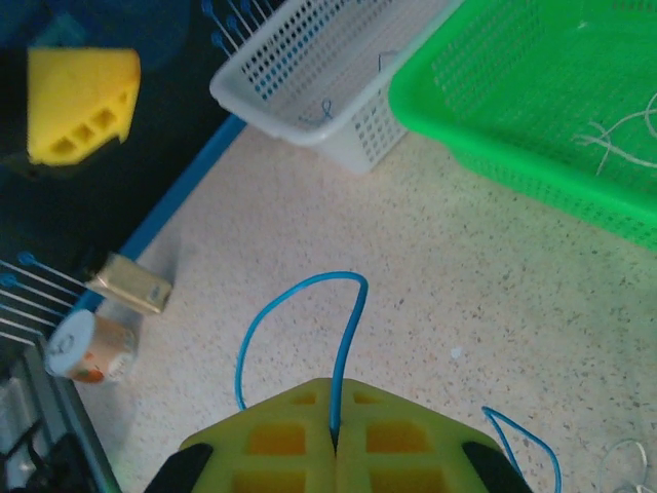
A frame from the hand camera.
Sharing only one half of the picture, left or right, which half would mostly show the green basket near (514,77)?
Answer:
Right.
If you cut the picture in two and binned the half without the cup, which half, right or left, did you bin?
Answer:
Right.
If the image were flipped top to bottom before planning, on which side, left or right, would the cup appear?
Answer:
Left.
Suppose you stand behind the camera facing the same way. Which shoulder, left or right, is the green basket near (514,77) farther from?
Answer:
Left.
